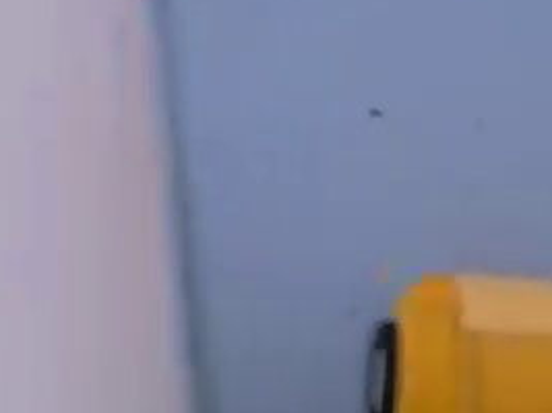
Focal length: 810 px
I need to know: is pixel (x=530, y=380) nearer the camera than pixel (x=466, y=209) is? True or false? True.
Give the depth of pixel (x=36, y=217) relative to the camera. ~206 mm.
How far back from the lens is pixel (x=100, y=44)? ~223 mm.
